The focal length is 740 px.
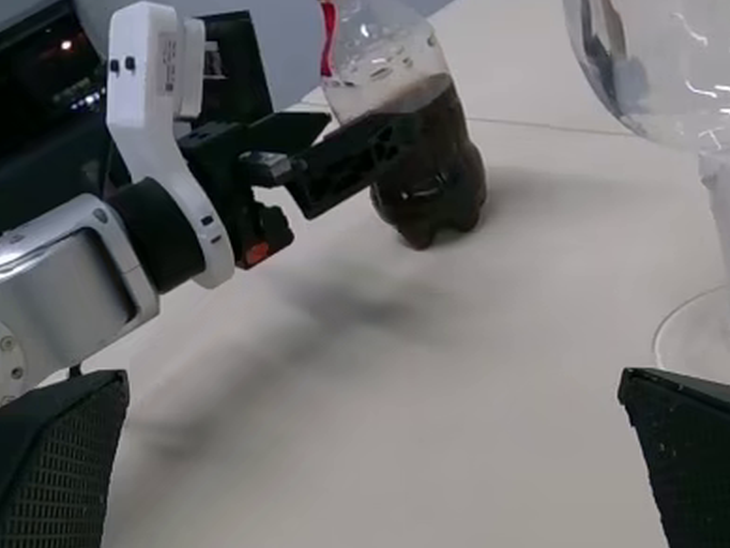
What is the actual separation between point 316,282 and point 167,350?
0.095 m

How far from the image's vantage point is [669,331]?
0.284 metres

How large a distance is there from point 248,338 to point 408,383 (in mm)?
115

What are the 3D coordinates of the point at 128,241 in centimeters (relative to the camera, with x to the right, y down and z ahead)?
(-9.5, -1.3, 29.2)

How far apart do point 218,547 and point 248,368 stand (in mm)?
112

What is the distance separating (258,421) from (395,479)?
87mm

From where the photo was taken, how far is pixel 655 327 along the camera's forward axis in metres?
0.290

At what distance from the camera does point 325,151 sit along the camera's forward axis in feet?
1.057

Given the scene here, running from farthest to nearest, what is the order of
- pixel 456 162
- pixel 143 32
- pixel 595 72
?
pixel 456 162, pixel 143 32, pixel 595 72

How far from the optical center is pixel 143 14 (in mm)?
283

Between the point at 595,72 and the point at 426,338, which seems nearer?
the point at 595,72

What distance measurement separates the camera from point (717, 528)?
0.083m

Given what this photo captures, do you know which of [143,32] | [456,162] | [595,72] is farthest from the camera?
[456,162]

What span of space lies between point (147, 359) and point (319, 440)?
6.20 inches

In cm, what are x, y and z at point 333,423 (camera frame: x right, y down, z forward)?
(-1.4, 6.5, 31.5)

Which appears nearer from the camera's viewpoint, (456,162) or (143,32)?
(143,32)

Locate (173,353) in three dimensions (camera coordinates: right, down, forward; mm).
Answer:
(-110, 46, 415)

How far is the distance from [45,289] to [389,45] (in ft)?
0.642

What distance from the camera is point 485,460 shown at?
265 mm

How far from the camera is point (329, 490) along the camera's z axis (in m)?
0.282

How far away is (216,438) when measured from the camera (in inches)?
13.27

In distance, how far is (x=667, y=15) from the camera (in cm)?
19.0
